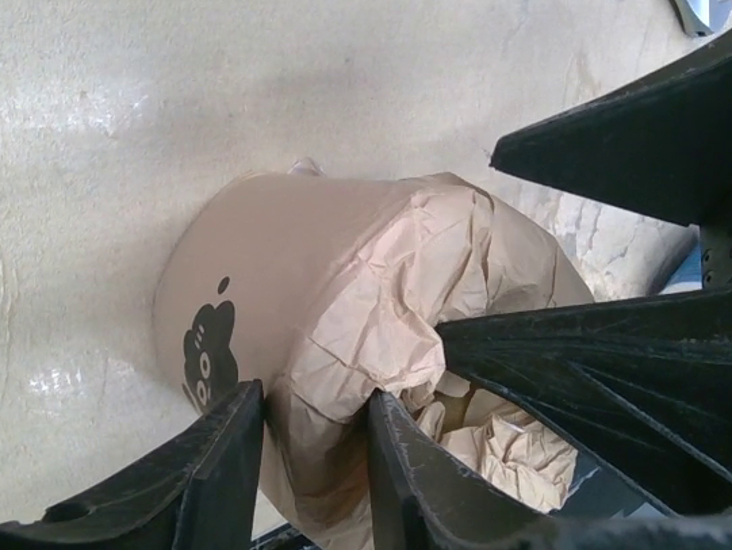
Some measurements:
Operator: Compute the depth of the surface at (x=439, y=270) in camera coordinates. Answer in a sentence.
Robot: I'd say 150 millimetres.
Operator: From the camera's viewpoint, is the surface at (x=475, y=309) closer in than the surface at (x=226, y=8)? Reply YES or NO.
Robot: YES
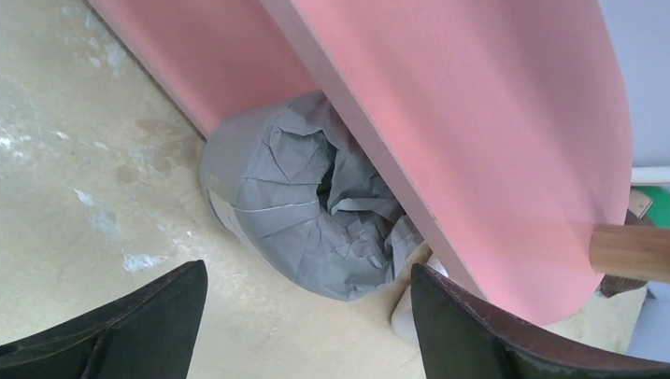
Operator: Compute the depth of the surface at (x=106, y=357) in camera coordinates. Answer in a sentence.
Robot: I'd say 78 millimetres.
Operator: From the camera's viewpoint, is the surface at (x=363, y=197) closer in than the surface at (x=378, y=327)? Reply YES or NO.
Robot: YES
